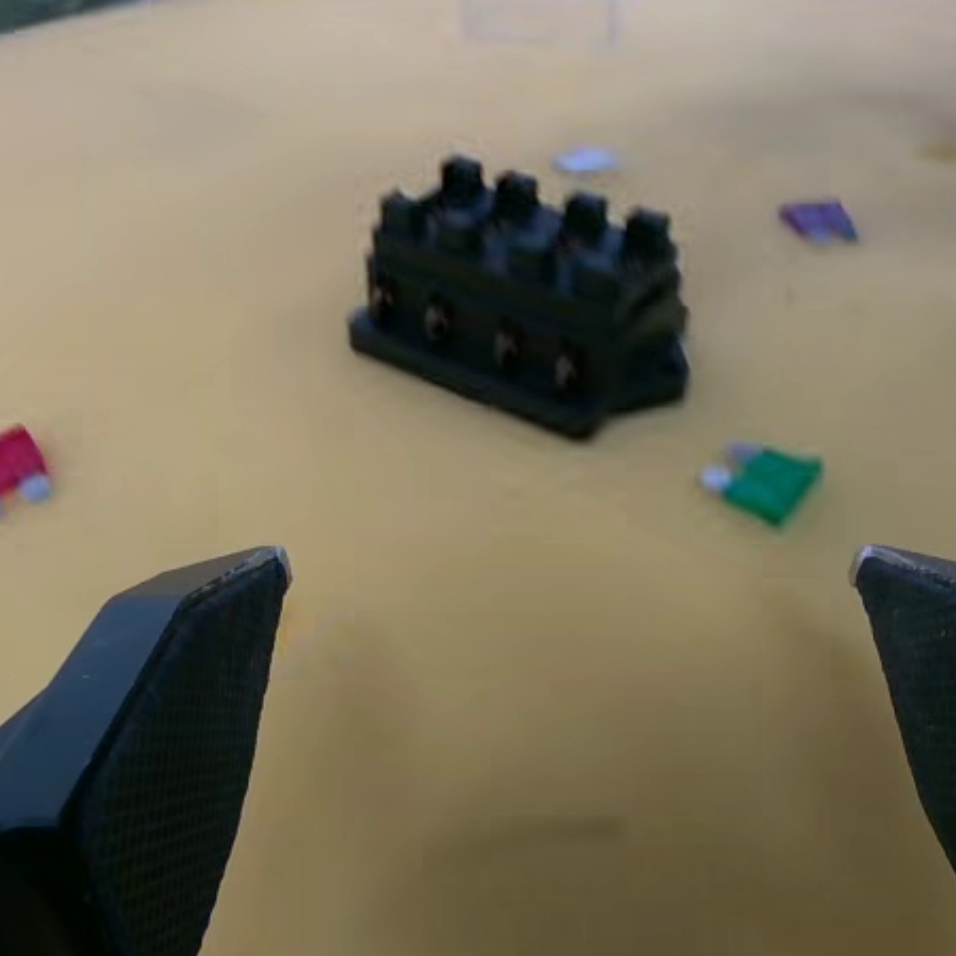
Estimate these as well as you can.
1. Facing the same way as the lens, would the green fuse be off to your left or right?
right
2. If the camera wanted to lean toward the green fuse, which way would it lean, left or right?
right
